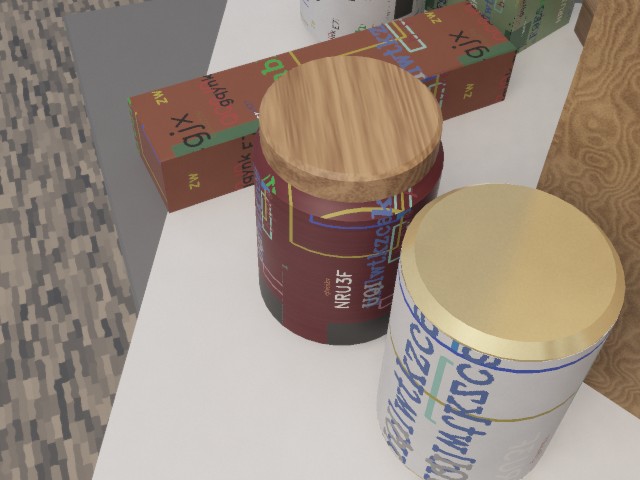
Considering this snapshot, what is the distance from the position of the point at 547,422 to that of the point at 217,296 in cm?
16.7

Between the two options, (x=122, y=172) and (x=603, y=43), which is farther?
(x=122, y=172)

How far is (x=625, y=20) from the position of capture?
25.1cm

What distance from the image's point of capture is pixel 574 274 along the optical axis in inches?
10.57

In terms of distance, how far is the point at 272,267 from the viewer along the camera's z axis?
350mm

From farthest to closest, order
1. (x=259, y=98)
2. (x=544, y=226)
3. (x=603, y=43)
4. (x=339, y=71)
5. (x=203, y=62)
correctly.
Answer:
(x=203, y=62) → (x=259, y=98) → (x=339, y=71) → (x=544, y=226) → (x=603, y=43)

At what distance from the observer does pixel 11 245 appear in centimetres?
143.0

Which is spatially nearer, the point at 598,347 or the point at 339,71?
the point at 598,347

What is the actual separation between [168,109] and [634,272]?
0.235m

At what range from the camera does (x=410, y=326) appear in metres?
0.275

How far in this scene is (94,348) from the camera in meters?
1.305

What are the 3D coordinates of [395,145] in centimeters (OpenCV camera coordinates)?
(2.7, -3.4, 30.2)

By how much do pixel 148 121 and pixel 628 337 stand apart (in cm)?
24.4

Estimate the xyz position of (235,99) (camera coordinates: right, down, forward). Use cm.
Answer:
(-4.3, -7.2, 42.4)

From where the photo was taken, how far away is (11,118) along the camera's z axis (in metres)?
1.631

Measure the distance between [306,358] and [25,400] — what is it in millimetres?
992

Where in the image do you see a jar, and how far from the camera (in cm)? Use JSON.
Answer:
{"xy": [341, 192], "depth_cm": 29.7}

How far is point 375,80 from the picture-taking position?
325 mm
